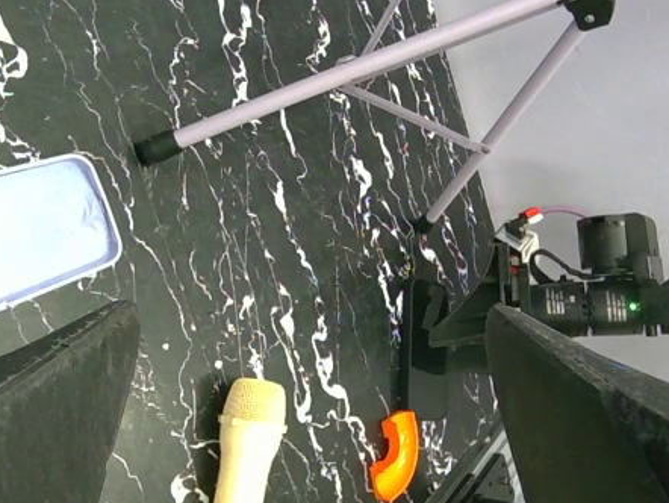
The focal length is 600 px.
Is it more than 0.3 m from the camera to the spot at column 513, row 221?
yep

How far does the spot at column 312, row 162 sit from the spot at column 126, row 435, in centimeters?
Looks like 29 cm.

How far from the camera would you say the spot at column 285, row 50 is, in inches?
It's about 22 in away.

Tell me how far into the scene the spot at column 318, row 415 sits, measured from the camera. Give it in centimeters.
The depth is 52 cm.

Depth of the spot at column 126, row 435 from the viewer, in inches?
Somewhere near 15 in.

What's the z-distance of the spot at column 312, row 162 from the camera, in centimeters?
Close to 56 cm.

